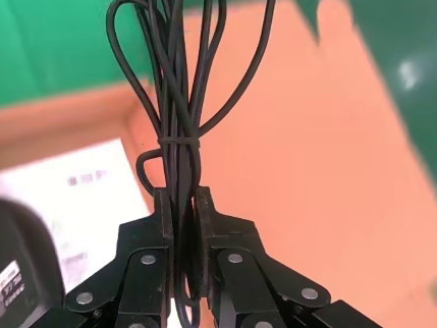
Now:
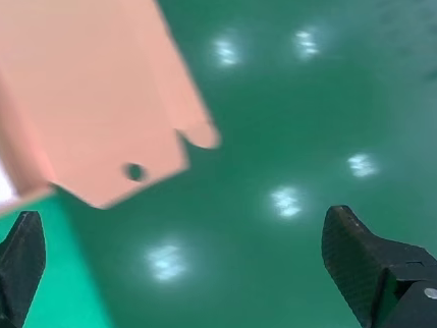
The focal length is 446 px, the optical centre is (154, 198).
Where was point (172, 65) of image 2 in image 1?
[419, 186]
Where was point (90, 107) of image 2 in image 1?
[333, 265]
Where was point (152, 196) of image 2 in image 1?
out of view
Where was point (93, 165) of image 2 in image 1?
out of view
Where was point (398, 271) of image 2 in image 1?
on the gripper
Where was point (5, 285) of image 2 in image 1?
on the gripper
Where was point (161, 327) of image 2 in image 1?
out of view
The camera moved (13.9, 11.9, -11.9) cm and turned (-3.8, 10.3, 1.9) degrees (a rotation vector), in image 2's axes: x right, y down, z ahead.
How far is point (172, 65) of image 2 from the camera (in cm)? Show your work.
Same point in image 1: (419, 186)
Lens distortion: small
With the camera's turn undone = (419, 186) rotated by (3.8, -10.3, -1.9) degrees = (320, 152)
Disparity in x = 320 - 172 = 148 px
Pixels from centre = 320 - 154 = 166 px
Depth = (focal length * move right - pixels from centre * move ahead) / disparity = (446 * 13.9 - 166 * (-11.9)) / 148 = (6199.4 - (-1975.4)) / 148 = 8174.8 / 148 = 55.2 cm
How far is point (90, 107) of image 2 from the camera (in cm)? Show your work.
Same point in image 1: (333, 265)
Lens distortion: small
With the camera's turn undone = (333, 265) rotated by (3.8, -10.3, -1.9) degrees = (246, 228)
Disparity in x = 246 - 90 = 156 px
Pixels from centre = 246 - 154 = 92 px
Depth = (focal length * move right - pixels from centre * move ahead) / disparity = (446 * 13.9 - 92 * (-11.9)) / 156 = (6199.4 - (-1094.8)) / 156 = 7294.2 / 156 = 46.8 cm
